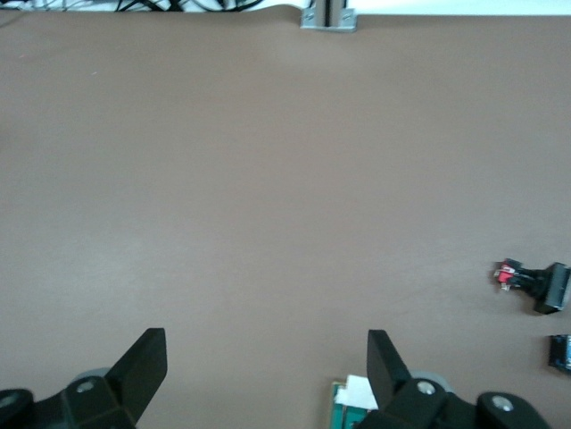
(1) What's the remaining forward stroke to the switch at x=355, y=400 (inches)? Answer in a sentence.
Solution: Along the tool axis, the switch at x=355, y=400 sits beyond the tool tip by 5.7 in.
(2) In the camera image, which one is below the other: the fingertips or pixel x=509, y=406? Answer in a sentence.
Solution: Pixel x=509, y=406 appears below the fingertips in the camera image.
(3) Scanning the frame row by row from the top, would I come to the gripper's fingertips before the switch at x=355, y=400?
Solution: Yes.
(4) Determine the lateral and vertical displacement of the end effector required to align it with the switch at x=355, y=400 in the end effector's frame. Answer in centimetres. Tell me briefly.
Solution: You'd move 7.3 cm to the right and 12.1 cm down.
